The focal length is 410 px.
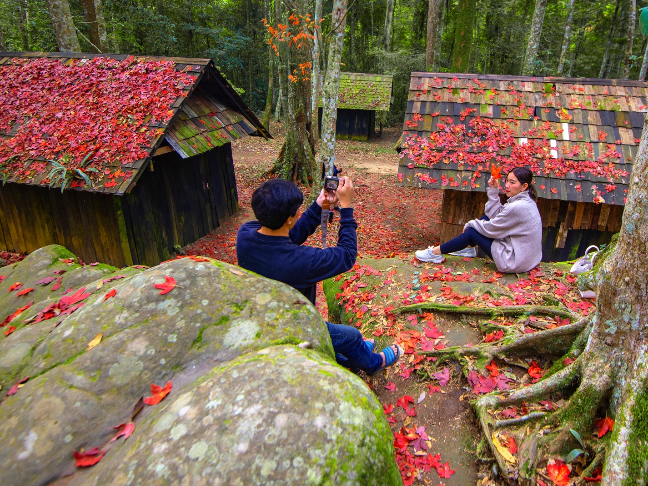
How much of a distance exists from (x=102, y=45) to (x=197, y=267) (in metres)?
16.3

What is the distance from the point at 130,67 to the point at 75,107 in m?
1.37

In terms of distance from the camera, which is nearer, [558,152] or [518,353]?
[518,353]

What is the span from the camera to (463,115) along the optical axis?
306 inches

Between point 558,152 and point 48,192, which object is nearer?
point 558,152

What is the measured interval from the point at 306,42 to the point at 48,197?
23.3 feet

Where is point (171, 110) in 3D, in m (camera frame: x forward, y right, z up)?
(7.61, -2.67, 2.38)

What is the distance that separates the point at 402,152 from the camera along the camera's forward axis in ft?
24.8

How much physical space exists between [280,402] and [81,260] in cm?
828

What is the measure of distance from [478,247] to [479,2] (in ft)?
77.2

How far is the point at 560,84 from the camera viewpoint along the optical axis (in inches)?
306

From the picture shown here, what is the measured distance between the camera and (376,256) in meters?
8.94

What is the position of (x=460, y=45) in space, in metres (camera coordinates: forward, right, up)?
(12.49, 4.38, 6.32)

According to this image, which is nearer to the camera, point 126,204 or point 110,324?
point 110,324

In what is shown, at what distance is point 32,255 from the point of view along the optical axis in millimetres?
4309

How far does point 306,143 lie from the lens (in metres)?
12.8

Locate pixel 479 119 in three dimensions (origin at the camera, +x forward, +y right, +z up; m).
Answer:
(7.68, 3.05, 2.43)

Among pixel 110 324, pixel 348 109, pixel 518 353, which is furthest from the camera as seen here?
pixel 348 109

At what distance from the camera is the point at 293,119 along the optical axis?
1258 cm

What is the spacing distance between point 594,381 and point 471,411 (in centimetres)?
97

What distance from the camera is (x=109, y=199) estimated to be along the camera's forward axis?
7994 millimetres

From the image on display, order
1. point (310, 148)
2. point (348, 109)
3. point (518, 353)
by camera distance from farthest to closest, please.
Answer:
point (348, 109) > point (310, 148) > point (518, 353)

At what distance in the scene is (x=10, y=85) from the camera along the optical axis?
9248 millimetres
